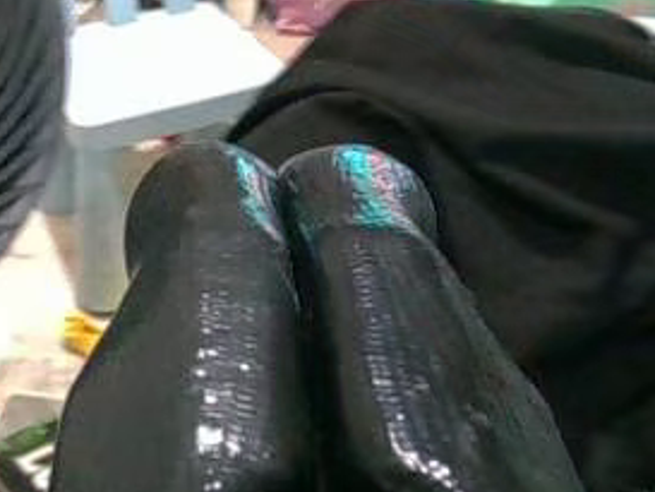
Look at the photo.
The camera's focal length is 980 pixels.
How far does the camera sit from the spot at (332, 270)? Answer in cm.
7.5
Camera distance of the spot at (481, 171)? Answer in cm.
47.0
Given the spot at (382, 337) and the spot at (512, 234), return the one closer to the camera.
spot at (382, 337)
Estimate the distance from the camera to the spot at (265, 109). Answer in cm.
54.8
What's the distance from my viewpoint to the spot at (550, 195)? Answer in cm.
46.3
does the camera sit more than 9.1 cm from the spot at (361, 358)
No
